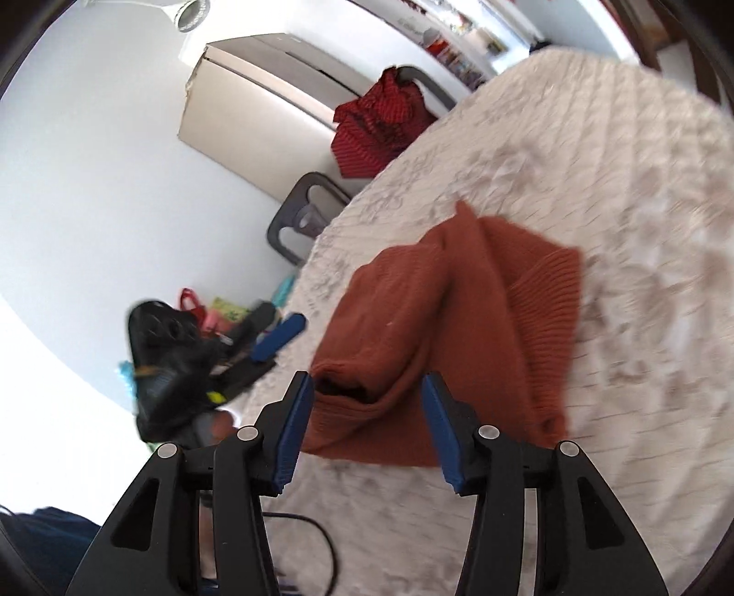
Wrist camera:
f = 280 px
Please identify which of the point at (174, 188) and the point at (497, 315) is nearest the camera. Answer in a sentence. Measured from the camera, the closer of the point at (174, 188) and the point at (497, 315) is the point at (497, 315).
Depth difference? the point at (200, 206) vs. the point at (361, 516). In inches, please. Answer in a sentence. The difference in camera distance, the point at (200, 206) minus the point at (361, 516), is 37.7 inches.
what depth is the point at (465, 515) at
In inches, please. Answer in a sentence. The range from the camera to the point at (465, 515) is 4.2 inches.
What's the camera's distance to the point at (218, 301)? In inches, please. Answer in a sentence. The point at (218, 301) appears at a camera distance of 39.7 inches.
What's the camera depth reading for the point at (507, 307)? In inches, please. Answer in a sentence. The distance between the lens and the point at (507, 307) is 5.4 inches.
